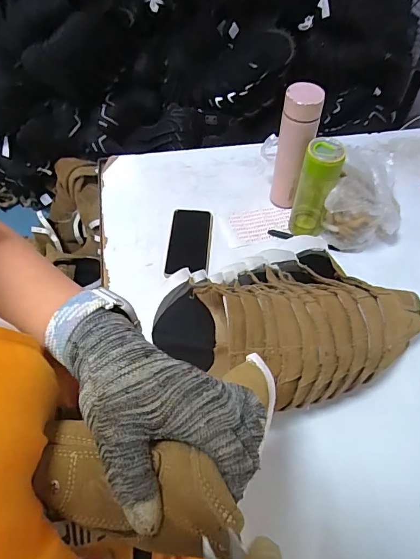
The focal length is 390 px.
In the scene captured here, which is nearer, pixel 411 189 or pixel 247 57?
pixel 411 189

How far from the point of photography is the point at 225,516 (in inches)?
7.56

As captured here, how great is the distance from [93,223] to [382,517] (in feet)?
4.21

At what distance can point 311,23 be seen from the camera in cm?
161.7

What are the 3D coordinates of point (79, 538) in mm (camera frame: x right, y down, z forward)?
(-81, 163, 240)

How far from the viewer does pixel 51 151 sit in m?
1.69

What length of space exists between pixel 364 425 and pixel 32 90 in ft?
5.34

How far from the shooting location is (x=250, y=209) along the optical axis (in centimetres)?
82.8

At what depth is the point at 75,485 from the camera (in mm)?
226

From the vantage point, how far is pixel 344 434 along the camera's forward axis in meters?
0.56

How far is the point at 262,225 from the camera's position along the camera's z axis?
805 millimetres

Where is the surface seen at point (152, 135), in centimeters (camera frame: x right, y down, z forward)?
(-21.6, -54.7, 154.7)

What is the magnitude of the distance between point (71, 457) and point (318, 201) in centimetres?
66.5

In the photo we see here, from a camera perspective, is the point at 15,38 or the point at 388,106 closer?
the point at 15,38

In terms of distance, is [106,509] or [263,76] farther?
[263,76]

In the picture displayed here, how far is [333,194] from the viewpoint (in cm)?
64.0

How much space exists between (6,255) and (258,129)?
4.683 ft

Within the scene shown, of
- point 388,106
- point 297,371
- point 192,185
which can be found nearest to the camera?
point 297,371

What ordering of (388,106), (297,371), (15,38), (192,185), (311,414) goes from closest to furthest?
(297,371), (311,414), (192,185), (15,38), (388,106)

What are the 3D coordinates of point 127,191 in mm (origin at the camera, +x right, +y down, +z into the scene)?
(-176, -187, 864)

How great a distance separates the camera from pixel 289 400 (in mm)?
500

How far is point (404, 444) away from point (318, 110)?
1.778 feet

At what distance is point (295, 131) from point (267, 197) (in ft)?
0.57
